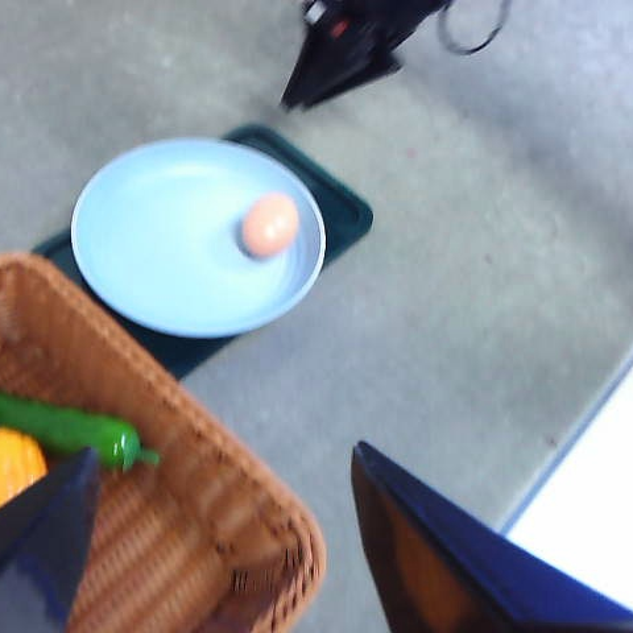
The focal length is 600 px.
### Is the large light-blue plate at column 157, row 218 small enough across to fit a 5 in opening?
no

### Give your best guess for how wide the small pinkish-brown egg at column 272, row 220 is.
roughly 1.8 in

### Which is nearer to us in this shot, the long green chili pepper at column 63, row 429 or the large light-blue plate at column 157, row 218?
the long green chili pepper

